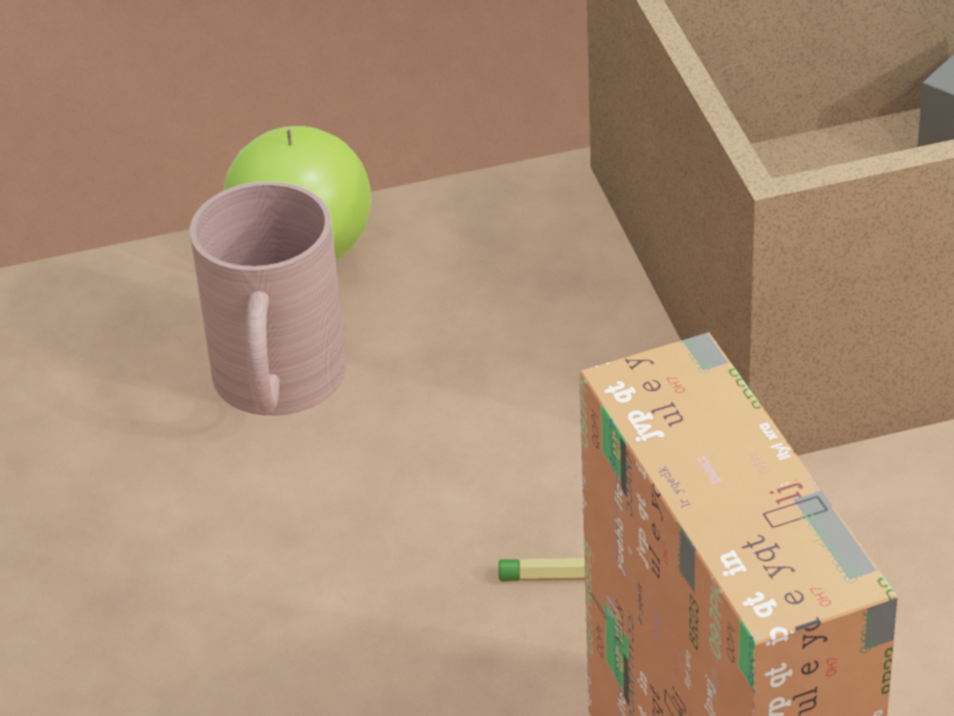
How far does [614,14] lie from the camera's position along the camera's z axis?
1.379 metres

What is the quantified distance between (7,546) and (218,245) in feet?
0.622

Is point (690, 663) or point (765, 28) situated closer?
point (690, 663)

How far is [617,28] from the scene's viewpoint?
1.379m

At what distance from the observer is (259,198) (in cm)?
135.4

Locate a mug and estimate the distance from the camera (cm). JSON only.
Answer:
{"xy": [272, 306], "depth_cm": 131.4}

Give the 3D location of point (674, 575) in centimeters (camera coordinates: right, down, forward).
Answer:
(7.6, 8.4, 101.9)

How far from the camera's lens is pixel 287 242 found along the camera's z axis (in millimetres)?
1372

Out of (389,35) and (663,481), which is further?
(389,35)

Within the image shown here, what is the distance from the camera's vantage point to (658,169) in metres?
1.361

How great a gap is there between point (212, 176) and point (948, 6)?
1581 millimetres

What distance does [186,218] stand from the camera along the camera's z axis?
2909 mm

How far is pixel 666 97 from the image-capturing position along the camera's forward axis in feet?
4.316

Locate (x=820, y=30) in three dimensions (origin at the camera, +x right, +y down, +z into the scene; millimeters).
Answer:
(192, -183, 1472)

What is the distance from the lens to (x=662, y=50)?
1304 millimetres

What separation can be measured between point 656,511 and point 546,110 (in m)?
2.039

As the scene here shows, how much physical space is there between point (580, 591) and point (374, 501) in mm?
120

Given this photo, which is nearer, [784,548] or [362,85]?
[784,548]
